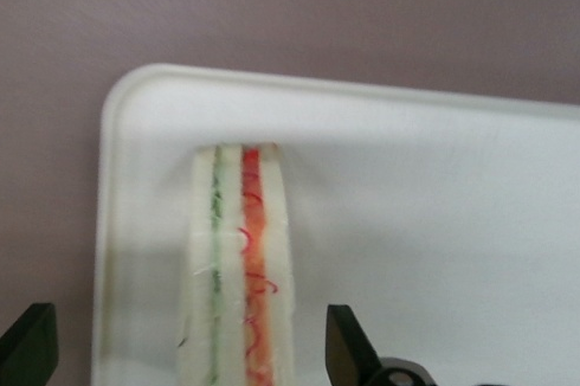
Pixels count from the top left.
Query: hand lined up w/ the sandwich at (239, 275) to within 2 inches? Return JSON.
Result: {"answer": true}
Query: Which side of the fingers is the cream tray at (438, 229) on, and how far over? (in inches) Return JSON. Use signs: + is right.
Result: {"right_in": 6}
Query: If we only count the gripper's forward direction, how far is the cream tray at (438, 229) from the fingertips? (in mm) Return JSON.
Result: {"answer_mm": 124}
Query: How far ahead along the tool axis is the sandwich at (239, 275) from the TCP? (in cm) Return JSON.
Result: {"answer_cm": 5}
